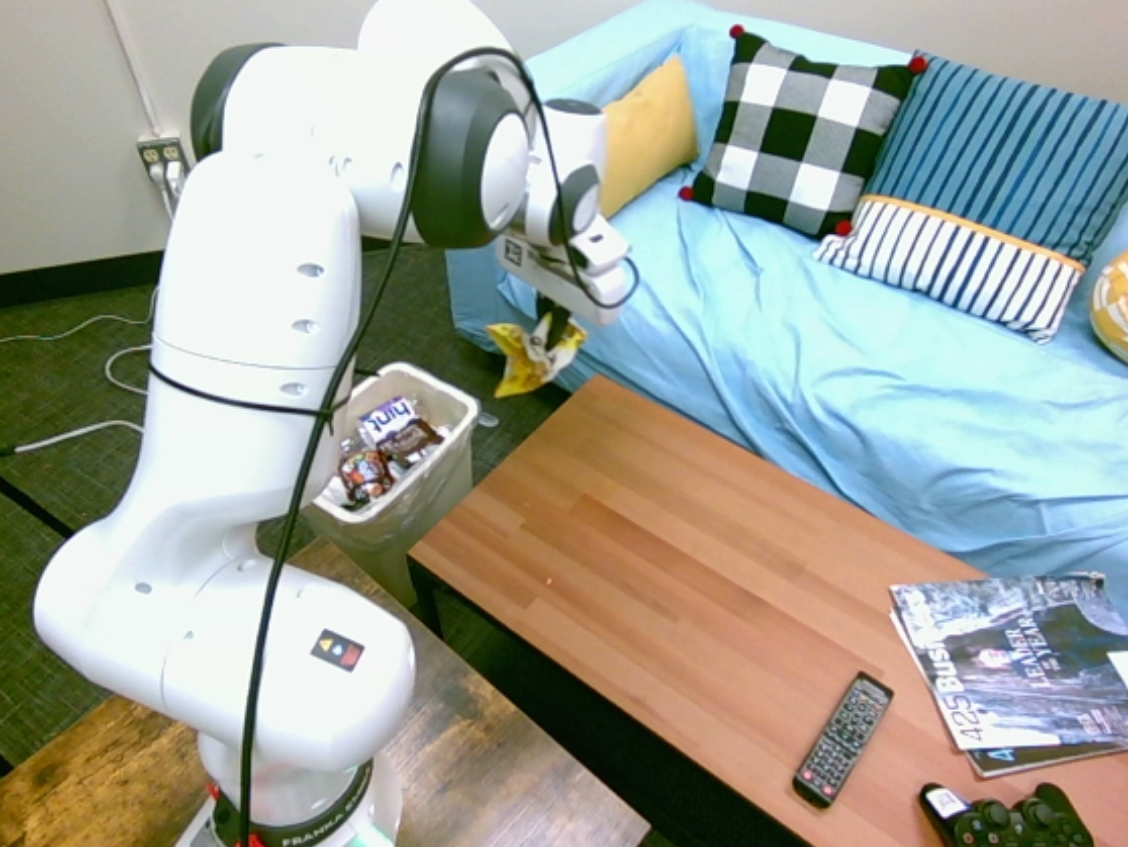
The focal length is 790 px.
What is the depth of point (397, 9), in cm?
53.1
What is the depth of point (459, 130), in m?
0.452
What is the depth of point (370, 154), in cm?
46.1
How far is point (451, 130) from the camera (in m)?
0.452
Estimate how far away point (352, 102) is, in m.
0.461
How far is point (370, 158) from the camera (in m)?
0.462
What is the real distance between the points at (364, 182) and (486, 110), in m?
0.083
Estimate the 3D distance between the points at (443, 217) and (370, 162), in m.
0.052
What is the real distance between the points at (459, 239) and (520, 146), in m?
0.066
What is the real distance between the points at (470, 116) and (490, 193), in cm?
4.4
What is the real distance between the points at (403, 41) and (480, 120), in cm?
12.0
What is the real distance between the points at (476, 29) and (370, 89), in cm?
11.8
